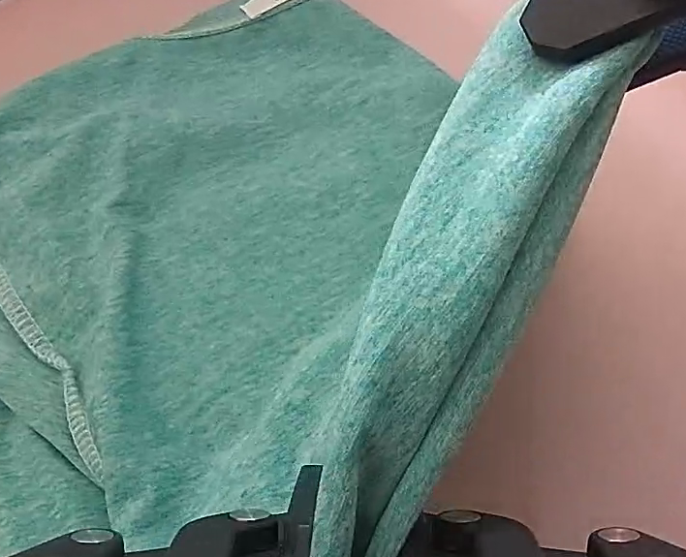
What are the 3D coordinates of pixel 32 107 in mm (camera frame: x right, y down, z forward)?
(-121, -68, 261)

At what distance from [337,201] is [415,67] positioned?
0.281ft

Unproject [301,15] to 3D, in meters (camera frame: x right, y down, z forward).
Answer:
(-0.019, -0.118, 0.312)

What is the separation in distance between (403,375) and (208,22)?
0.249 metres

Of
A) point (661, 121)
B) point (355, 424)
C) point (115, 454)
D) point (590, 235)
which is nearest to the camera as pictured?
point (355, 424)

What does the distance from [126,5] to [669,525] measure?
35.0 cm

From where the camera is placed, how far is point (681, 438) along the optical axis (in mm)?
209

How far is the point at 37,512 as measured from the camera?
0.624 ft

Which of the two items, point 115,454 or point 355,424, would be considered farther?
point 115,454

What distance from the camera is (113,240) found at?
23.6cm

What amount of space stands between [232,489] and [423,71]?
193mm

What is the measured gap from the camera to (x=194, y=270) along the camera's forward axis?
0.780 feet

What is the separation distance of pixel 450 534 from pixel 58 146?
212 millimetres

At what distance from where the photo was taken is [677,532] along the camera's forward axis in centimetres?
19.1

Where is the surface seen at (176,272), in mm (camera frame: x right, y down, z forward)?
(-55, -2, 237)

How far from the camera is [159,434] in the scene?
0.653 ft

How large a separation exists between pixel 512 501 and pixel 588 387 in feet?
0.153

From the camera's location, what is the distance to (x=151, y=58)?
294 millimetres

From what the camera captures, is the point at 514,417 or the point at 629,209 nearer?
the point at 514,417

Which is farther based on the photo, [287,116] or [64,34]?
[64,34]

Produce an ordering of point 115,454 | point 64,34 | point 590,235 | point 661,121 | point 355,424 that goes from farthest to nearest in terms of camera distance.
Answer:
point 64,34
point 661,121
point 590,235
point 115,454
point 355,424

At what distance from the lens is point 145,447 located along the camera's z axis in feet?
0.638

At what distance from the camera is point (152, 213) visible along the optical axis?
253mm
